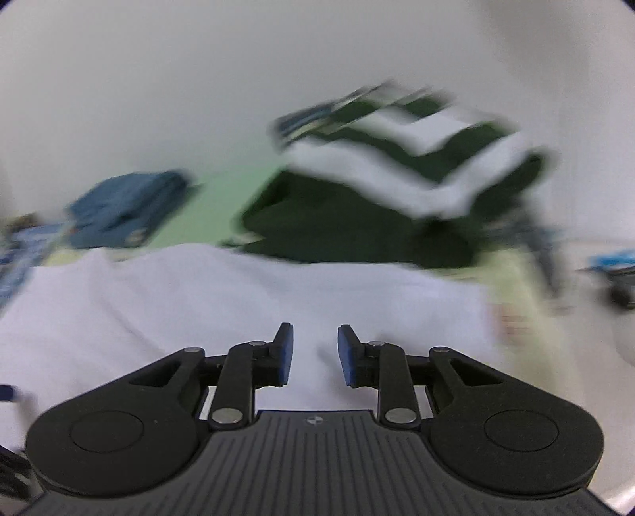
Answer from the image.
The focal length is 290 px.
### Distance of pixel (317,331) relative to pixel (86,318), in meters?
Approximately 0.254 meters

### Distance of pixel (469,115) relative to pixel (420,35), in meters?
Approximately 0.195 meters

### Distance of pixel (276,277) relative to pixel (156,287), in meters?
Approximately 0.119 meters

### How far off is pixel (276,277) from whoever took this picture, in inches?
Approximately 9.4 inches

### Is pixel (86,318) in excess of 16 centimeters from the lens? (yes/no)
Yes

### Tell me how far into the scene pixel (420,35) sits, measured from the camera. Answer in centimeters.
Approximately 33.6 centimeters

